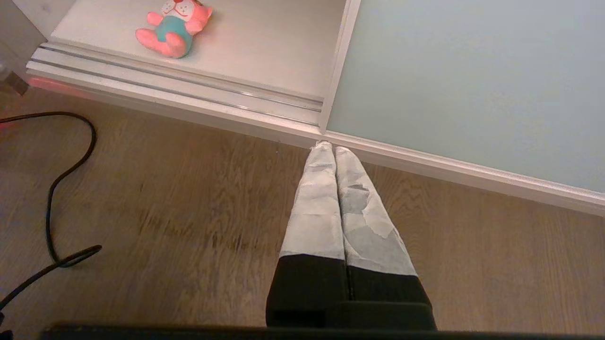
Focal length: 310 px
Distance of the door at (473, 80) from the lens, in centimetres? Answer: 47.3 cm
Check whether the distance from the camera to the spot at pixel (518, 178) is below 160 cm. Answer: yes
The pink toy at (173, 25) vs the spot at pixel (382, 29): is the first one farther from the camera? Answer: yes
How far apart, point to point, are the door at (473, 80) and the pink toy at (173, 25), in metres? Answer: 0.623 m
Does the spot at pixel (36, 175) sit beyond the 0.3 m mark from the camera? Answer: yes
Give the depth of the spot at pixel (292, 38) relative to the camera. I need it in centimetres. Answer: 77.3 cm
